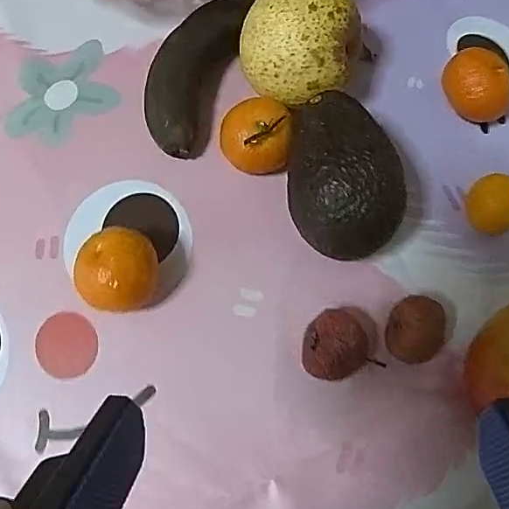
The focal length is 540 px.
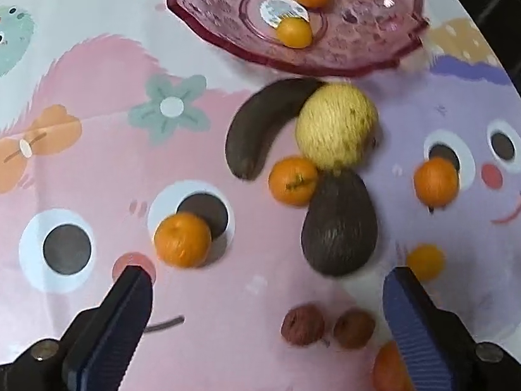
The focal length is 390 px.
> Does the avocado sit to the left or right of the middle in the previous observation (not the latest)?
Right
